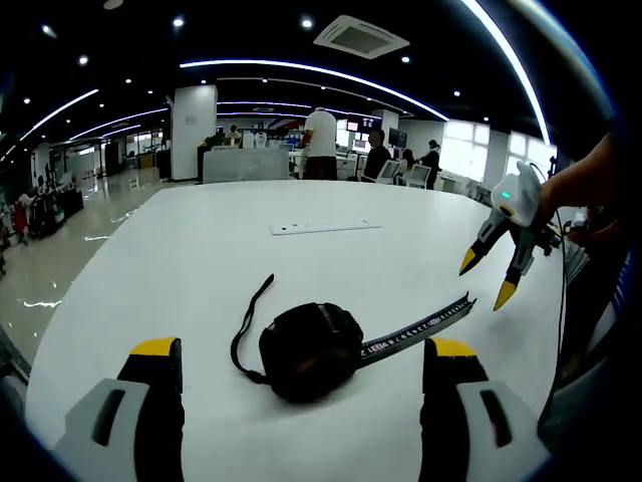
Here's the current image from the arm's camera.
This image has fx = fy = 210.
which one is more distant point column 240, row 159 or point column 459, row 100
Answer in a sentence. The more distant is point column 459, row 100.
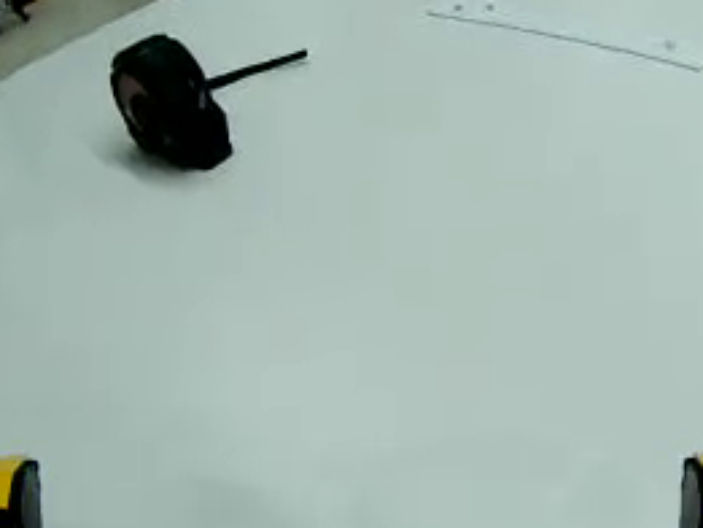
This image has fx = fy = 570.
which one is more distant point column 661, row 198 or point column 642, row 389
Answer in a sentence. The more distant is point column 661, row 198.
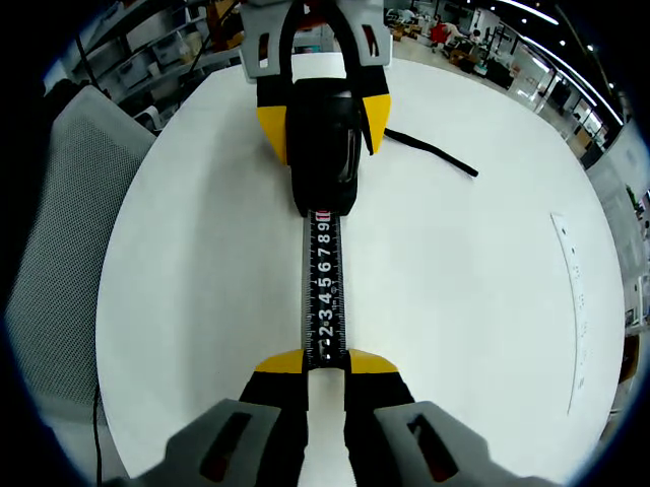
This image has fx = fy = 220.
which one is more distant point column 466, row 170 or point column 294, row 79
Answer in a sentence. The more distant is point column 294, row 79.
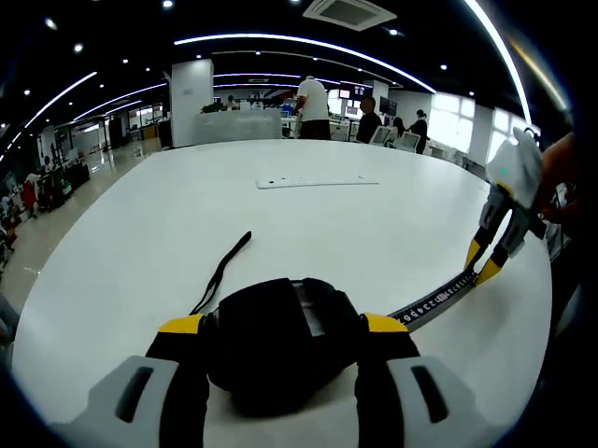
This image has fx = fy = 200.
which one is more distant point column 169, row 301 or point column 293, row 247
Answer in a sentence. The more distant is point column 293, row 247.
